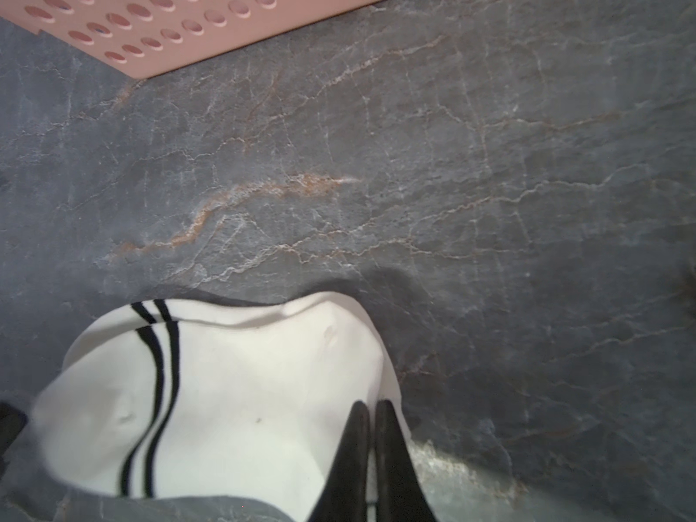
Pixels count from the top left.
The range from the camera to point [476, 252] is 4.5 inches.
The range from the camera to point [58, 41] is 9.6 inches.
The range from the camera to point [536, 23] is 4.3 inches.
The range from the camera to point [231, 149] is 6.6 inches.
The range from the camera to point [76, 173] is 8.8 inches.
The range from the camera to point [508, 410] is 4.3 inches.
